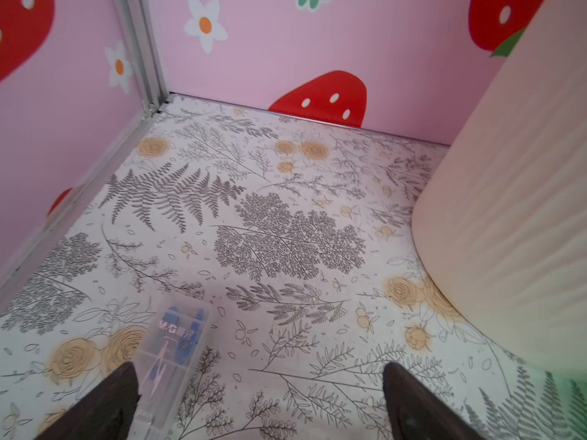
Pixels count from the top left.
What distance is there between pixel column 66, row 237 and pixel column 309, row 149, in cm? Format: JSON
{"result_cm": 29.8}
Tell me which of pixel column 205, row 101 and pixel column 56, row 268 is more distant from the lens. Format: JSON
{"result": "pixel column 205, row 101"}
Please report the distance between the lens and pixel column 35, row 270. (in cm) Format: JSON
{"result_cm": 19.7}
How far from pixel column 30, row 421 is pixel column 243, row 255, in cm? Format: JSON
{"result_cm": 18.4}
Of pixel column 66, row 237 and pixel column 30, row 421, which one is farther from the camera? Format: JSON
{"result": "pixel column 66, row 237"}
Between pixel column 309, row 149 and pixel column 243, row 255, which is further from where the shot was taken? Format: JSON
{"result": "pixel column 309, row 149"}
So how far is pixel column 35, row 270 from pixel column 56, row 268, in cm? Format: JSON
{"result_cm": 1.7}
